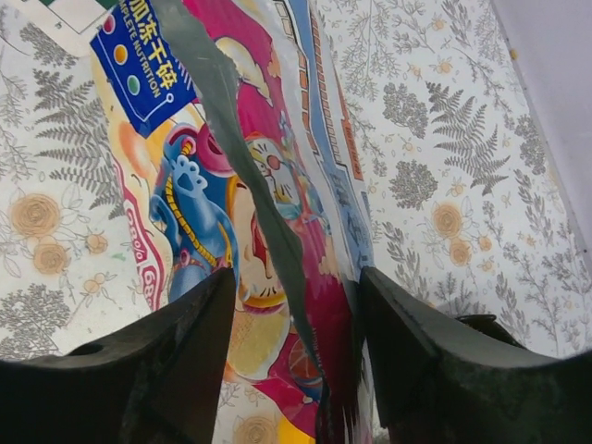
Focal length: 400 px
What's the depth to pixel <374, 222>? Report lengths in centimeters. 44.5 centimeters
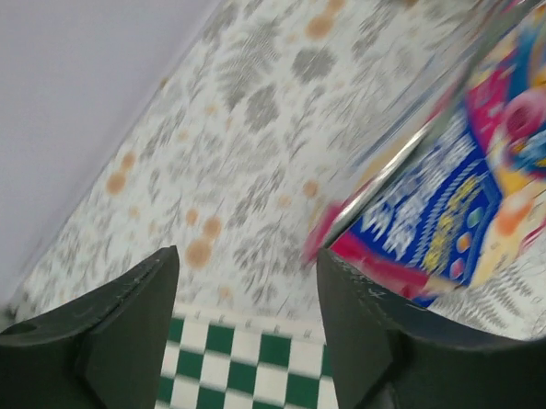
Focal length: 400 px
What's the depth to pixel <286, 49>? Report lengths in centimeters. 57.1 centimeters
